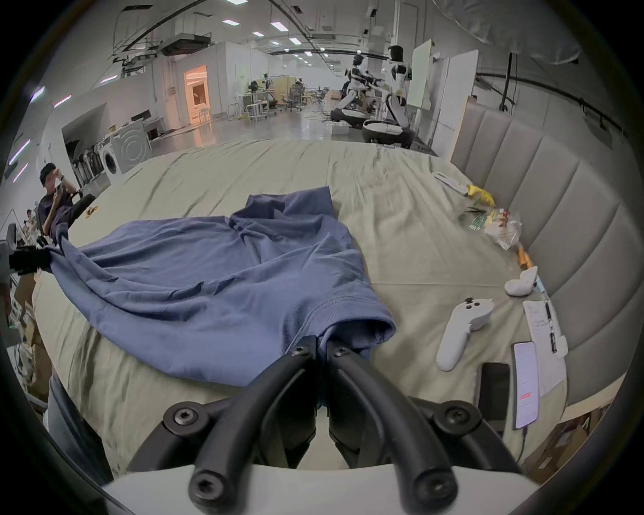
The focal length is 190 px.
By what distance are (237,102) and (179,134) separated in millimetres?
2105

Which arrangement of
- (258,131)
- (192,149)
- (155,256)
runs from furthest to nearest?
(258,131) > (192,149) > (155,256)

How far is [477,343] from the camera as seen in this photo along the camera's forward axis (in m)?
0.21

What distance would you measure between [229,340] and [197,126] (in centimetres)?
707.0

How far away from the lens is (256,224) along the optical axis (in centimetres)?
32.4

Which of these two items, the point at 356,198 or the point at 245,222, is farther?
the point at 356,198

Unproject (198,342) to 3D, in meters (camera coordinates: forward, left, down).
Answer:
(0.185, 0.151, 0.104)

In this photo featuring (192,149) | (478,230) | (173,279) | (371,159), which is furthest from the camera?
(192,149)

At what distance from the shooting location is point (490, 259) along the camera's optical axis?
322 mm

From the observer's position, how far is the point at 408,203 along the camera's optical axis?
0.43m

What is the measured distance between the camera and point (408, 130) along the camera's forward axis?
6.772 feet

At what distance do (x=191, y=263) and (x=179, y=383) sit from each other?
0.19 metres

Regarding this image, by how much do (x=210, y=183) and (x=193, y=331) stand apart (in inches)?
17.67

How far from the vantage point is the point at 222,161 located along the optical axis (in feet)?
1.96

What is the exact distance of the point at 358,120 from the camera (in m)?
2.93

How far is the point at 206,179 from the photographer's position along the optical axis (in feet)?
1.62

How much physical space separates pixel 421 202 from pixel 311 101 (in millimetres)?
6780

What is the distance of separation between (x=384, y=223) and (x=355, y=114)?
12.175 feet

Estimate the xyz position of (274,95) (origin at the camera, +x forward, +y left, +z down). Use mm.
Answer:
(4577, 1534, -5252)

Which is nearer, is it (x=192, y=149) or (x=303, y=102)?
(x=192, y=149)

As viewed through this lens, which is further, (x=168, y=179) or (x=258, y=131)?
(x=258, y=131)

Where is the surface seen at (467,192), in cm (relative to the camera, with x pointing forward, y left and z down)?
(50.3, -49.5, -22.4)

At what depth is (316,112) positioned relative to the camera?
438.6 centimetres
